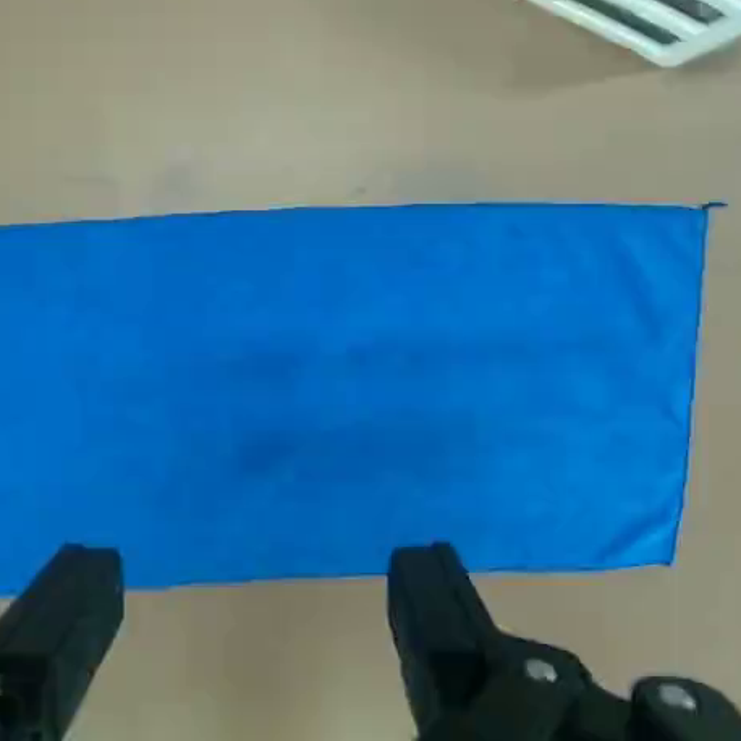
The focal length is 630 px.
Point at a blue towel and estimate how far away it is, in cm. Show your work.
Position in the image: (227, 397)
Edges: (281, 211), (298, 576)
Apparent size = √((298 - 281)² + (576 - 211)²) = 365 px
Physical size ≈ 34.0 cm
Depth = focal length · physical size / apparent size = 630 · 34.0 / 365 = 58.7 cm
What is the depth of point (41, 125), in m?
0.527
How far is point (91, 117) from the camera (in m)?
0.526
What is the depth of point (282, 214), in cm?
54.0
